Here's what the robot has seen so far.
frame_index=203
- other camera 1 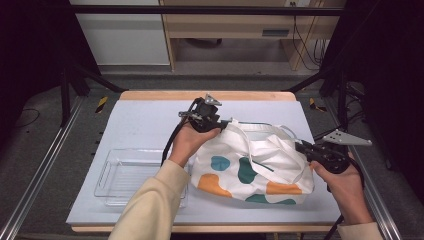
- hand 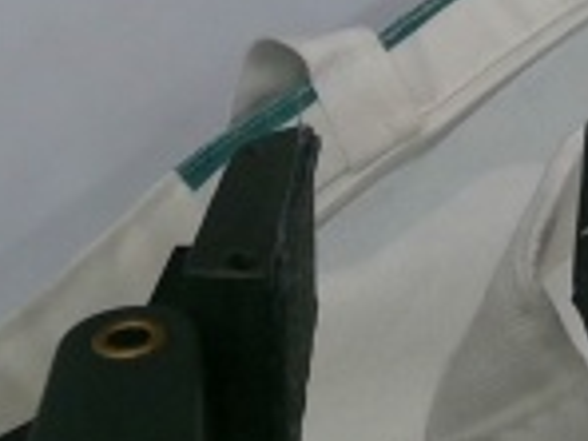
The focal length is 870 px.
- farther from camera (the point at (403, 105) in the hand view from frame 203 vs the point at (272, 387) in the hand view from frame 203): point at (403, 105) in the hand view from frame 203
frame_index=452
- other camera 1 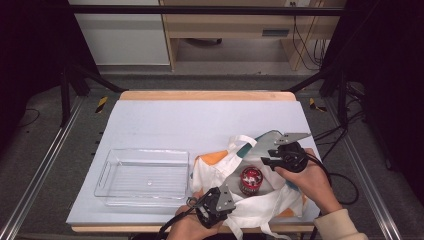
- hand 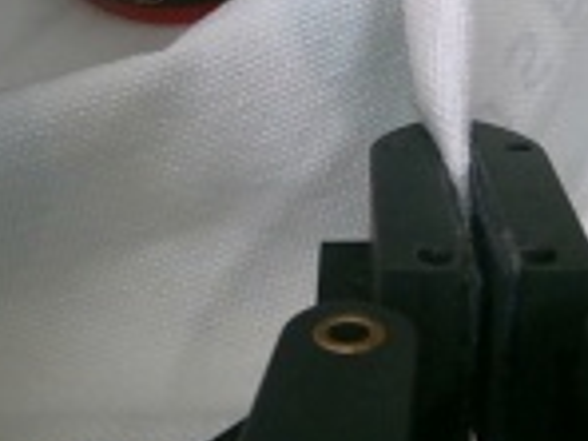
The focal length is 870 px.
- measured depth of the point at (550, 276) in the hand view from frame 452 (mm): 76
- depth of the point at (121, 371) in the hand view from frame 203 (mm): 69
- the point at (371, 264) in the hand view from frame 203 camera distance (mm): 253
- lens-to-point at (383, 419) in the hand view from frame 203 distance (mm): 239
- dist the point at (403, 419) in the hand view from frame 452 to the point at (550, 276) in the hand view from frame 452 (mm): 22
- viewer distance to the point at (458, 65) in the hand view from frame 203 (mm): 237
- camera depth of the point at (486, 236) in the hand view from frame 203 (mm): 251
